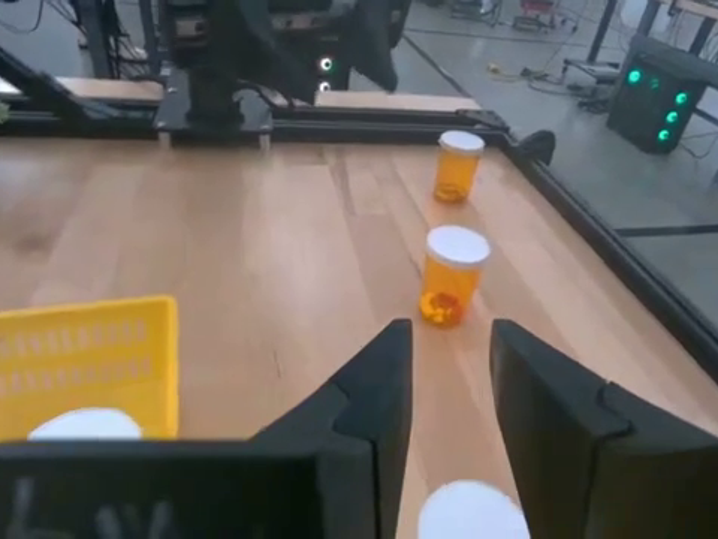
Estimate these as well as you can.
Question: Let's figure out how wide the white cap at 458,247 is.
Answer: Roughly 4.4 centimetres

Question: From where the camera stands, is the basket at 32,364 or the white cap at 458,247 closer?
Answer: The basket

